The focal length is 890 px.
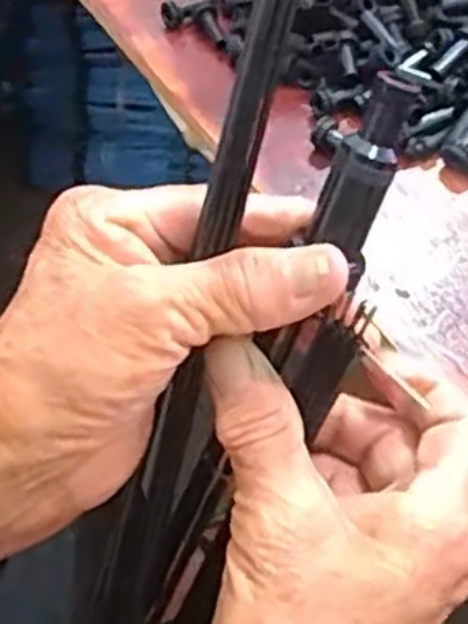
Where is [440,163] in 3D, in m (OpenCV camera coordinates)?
(0.114, -0.082, 0.480)

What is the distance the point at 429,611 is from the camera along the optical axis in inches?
10.12

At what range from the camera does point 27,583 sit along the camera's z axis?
0.597 m

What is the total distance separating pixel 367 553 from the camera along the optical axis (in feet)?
0.844

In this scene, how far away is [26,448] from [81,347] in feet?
0.102

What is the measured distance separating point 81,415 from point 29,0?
79.2 cm

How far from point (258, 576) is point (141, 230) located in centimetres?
10.4

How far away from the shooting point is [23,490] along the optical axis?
26.0 cm

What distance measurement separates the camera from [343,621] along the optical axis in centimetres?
25.0

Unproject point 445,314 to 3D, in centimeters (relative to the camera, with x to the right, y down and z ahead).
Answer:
(10.1, 0.0, 42.4)

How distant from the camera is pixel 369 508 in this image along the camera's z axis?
267 mm

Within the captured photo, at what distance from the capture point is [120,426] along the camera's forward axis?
0.839 feet

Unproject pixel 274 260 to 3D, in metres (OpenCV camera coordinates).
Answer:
(0.012, -0.016, 0.263)

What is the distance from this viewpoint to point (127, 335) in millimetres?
246

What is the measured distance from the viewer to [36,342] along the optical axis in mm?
252
